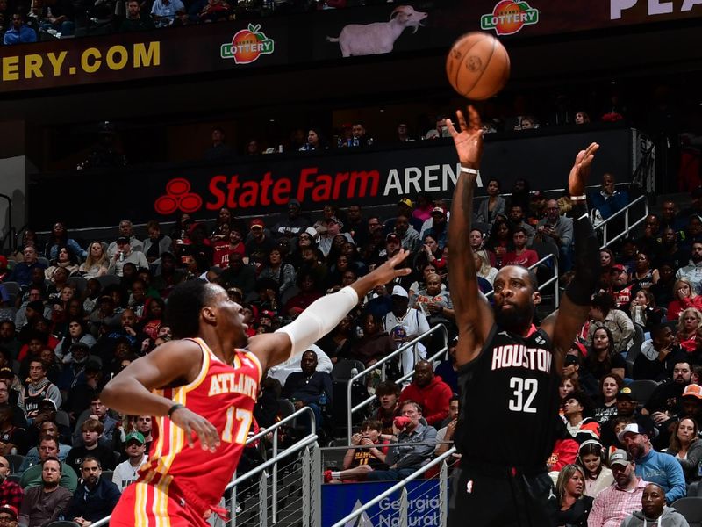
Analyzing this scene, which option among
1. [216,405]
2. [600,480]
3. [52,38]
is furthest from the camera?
[52,38]

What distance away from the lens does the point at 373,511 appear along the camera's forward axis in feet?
35.3

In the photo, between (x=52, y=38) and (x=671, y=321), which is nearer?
(x=671, y=321)

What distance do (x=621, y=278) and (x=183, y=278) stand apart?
21.2 ft

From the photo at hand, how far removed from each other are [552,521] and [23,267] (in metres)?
15.6

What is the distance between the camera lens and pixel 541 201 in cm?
1658

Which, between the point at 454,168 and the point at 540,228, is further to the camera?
the point at 454,168

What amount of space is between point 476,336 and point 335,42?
15.5 m

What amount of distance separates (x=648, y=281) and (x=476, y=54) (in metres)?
8.91

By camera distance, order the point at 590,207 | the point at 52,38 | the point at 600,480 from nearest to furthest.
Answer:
the point at 600,480 < the point at 590,207 < the point at 52,38

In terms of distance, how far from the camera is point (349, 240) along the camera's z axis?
17.8 metres

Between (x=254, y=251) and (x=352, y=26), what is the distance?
446 centimetres

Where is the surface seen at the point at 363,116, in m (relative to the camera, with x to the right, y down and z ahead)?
(0.24, -2.77, 24.22)

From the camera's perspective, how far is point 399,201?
18969 millimetres

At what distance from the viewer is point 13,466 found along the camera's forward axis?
44.6ft

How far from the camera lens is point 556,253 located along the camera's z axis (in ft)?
50.4

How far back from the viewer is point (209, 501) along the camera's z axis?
4902 mm

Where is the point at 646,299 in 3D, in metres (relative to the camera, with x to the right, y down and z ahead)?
(3.25, 0.40, 14.13)

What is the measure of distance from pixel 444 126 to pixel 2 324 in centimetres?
724

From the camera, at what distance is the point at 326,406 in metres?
13.5

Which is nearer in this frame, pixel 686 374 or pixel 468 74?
pixel 468 74

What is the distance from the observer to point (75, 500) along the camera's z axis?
12.0 m

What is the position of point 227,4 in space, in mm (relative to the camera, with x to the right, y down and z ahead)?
(-2045, -4287, 21281)
